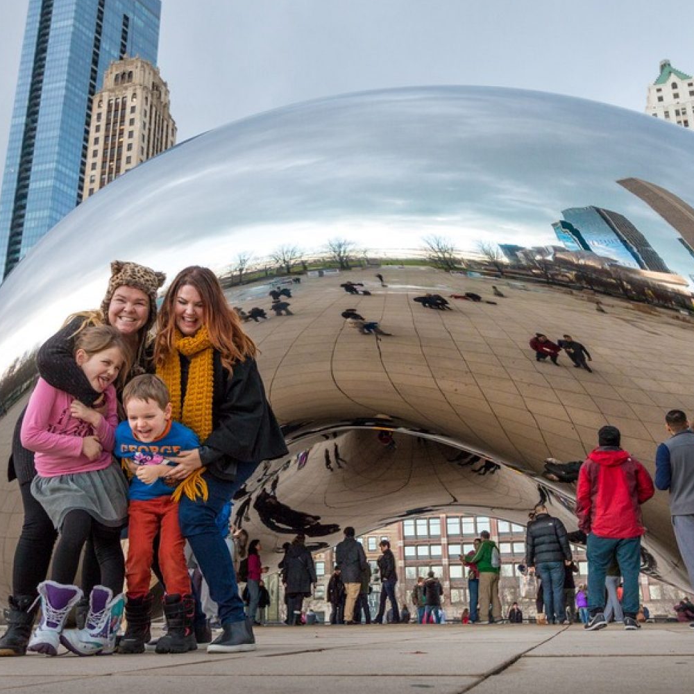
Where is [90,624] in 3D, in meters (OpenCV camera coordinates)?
(-0.76, 0.82, 2.30)

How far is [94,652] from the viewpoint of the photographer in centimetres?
227

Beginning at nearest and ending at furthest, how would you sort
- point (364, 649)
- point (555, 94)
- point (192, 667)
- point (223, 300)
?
point (192, 667) → point (364, 649) → point (223, 300) → point (555, 94)

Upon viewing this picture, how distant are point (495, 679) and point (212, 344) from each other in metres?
1.55

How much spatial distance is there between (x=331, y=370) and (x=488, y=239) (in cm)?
86

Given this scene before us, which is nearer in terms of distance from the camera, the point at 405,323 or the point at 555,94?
the point at 405,323

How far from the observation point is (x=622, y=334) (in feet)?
10.1

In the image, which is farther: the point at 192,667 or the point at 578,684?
the point at 192,667

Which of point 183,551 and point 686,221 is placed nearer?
point 183,551

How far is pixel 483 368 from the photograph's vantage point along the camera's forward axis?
3.22m

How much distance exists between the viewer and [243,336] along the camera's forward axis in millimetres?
2632

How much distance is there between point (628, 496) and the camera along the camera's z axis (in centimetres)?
375

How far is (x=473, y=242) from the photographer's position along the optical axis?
10.0 ft

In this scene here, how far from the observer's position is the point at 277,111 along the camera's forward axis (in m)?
3.80

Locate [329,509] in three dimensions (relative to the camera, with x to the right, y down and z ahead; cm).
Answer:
(-11, 97, 463)

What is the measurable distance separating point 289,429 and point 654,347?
1624 mm

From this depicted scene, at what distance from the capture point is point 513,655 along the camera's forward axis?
184cm

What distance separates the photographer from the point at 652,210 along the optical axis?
3131mm

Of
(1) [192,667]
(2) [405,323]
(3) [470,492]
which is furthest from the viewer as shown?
(3) [470,492]

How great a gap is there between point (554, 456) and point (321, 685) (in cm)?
256

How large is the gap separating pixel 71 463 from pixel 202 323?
609 millimetres

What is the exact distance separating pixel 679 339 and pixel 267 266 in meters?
1.65

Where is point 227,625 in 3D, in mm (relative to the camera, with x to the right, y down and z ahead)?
(-356, 828, 2309)
